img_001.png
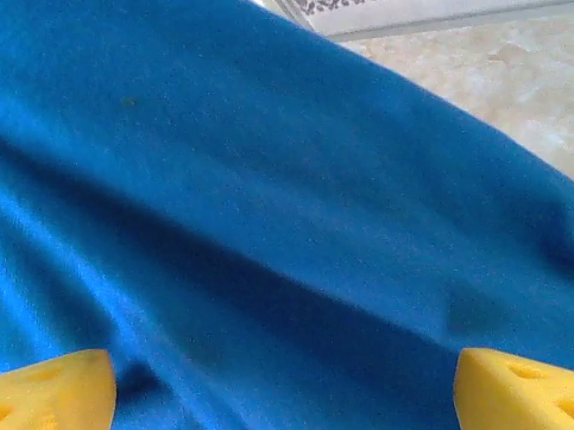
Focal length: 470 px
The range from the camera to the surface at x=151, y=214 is 95 mm.
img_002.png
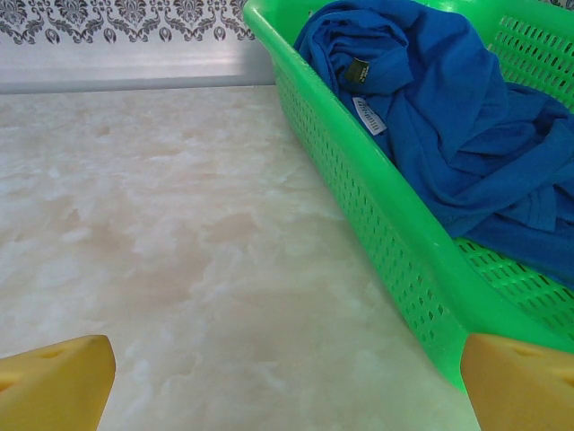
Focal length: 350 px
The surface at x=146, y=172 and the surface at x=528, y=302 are 279 mm apart.
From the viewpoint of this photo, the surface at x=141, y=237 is 233 mm away.
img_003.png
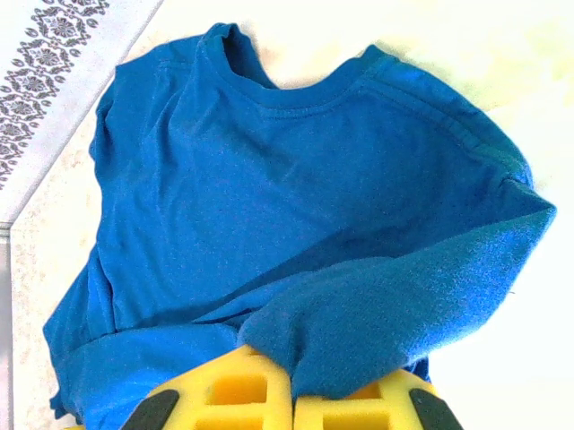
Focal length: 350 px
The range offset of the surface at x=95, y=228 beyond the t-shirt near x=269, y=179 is 232 mm.
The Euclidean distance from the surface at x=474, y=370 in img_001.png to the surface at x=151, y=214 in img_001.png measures 69 mm.
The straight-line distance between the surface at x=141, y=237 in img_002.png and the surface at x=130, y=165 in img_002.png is 83 mm.
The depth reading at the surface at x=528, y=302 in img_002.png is 202 mm.
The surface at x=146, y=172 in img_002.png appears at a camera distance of 282 mm.
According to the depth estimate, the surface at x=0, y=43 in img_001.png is 82 mm from the camera.
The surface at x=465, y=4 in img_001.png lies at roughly 630 mm from the camera.
